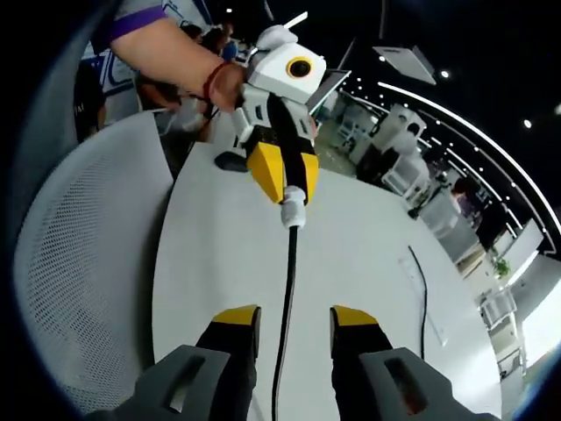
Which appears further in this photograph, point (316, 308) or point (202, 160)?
point (202, 160)

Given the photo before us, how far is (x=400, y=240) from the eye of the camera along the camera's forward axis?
570 millimetres

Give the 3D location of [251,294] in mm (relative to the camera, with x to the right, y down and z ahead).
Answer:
(-53, 108, 245)

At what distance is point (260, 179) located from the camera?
14.2 centimetres

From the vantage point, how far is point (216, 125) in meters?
1.465

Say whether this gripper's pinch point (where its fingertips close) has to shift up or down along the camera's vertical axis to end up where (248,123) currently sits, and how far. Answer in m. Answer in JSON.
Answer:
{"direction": "up", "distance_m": 0.145}

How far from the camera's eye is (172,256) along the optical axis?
230mm

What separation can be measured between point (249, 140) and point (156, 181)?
251 mm

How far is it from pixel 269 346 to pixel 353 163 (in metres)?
4.521

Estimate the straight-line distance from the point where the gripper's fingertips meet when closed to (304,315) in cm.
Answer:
15.3

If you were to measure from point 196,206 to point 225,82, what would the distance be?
228mm

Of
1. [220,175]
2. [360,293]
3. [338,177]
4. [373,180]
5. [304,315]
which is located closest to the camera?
[304,315]

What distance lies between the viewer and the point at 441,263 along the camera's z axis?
613 millimetres

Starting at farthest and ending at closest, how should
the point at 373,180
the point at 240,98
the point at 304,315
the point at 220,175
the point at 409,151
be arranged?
1. the point at 373,180
2. the point at 409,151
3. the point at 220,175
4. the point at 304,315
5. the point at 240,98

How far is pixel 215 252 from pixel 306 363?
0.699ft

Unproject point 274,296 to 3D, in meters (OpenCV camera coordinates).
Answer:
(-0.021, 0.115, 0.259)

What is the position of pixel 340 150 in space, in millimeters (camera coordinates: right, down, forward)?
(1368, -1793, 4560)

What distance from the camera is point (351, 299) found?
30.7cm

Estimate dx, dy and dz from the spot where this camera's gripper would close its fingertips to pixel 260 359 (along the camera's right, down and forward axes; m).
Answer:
(-0.039, 0.112, 0.054)

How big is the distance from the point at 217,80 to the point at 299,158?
0.166 m

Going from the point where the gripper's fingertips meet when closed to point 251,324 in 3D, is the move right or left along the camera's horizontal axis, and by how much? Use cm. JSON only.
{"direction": "left", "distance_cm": 2.2}

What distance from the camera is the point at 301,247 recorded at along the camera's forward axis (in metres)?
0.356

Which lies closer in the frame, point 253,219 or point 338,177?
point 253,219

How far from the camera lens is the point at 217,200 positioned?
357mm

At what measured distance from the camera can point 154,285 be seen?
18.8cm

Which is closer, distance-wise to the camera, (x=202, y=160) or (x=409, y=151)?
(x=202, y=160)

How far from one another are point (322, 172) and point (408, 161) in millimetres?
2389
